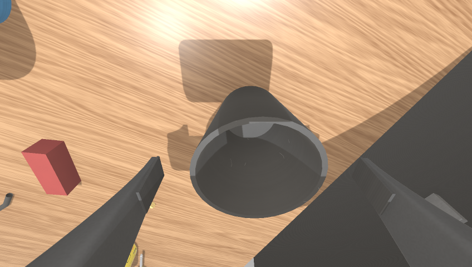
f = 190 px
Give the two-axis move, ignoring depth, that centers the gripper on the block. Roughly 184 millimeters left and 49 millimeters down.
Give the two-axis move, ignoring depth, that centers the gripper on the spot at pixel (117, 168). Roughly 141 millimeters left and 70 millimeters down.
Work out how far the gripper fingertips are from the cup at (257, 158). My estimate: 55 millimeters.
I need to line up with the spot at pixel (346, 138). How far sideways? 95 millimeters right, roughly.
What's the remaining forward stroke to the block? The block: 54 millimeters.
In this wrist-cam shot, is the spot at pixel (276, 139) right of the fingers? Yes.
